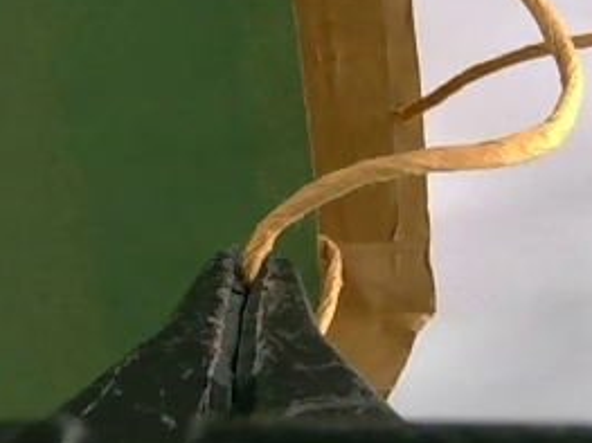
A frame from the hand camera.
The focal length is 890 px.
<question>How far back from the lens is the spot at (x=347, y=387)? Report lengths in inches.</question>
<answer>3.5 inches</answer>
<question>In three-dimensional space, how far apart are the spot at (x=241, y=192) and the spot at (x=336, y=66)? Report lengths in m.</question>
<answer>0.112 meters</answer>
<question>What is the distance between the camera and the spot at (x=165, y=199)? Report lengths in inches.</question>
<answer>7.1 inches</answer>
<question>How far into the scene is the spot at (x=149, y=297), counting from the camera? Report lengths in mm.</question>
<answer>187 millimeters</answer>
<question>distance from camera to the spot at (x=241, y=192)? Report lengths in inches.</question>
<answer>6.9 inches</answer>
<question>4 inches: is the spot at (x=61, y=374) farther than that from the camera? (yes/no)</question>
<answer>yes</answer>
